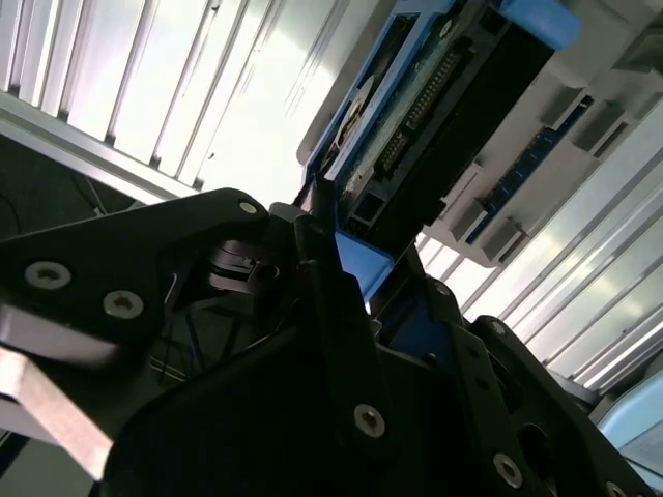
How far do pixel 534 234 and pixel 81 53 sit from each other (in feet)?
1.322

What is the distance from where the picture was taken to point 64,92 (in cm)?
32.8

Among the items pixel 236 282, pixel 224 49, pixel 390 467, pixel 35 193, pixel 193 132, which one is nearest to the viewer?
pixel 390 467

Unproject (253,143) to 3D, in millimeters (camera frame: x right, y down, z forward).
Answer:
(-63, -86, 341)

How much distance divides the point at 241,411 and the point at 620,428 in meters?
0.505

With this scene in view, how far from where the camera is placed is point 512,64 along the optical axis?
0.344 ft

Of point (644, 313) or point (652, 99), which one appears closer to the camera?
point (652, 99)

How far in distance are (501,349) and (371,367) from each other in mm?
55

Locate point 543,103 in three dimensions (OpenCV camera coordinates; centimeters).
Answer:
(16.1, -10.8, 30.7)

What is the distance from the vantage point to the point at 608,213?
0.357 metres

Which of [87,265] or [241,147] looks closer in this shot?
[87,265]

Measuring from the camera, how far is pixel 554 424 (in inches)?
3.66

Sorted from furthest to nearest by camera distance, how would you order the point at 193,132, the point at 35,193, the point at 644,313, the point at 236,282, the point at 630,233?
the point at 35,193, the point at 644,313, the point at 630,233, the point at 193,132, the point at 236,282

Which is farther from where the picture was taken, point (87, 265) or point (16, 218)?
point (16, 218)

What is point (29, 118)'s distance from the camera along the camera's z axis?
1.103ft

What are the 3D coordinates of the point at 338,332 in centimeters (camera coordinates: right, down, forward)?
(0.2, 1.6, 7.8)

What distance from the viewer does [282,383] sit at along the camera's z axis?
0.072 metres

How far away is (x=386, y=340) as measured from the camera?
126 mm

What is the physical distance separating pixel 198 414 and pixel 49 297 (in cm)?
2.9

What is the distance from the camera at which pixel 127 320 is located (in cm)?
6.5

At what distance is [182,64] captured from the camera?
1.031 feet

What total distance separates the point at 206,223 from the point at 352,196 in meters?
0.053

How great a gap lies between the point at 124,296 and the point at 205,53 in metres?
0.293
